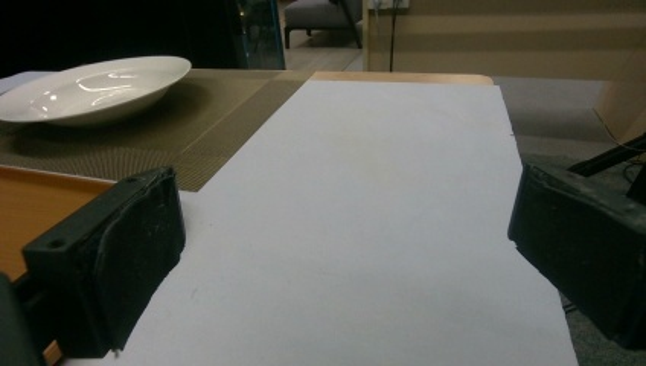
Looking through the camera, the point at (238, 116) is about 36.6cm away.
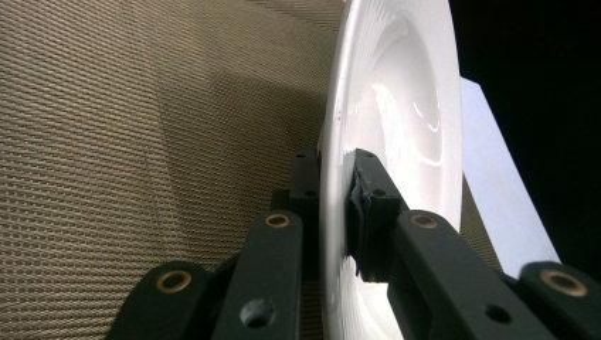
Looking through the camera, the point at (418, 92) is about 19.8cm away.
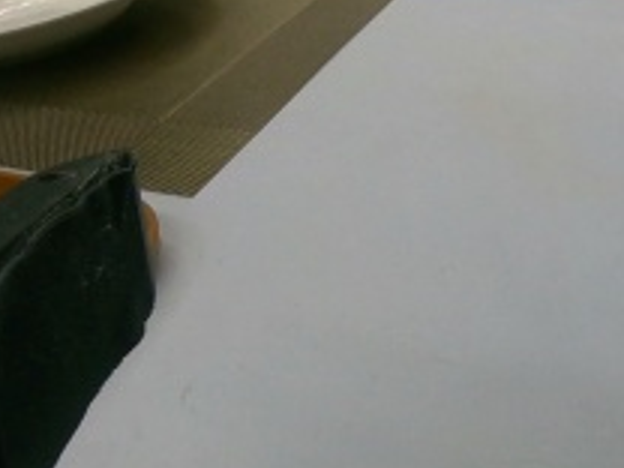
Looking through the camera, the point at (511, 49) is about 33.2cm away.
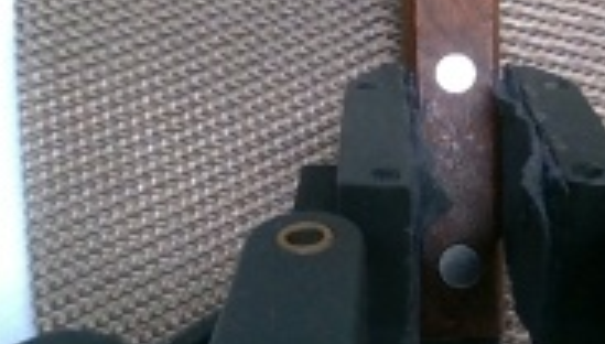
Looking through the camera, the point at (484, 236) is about 9.3cm away.
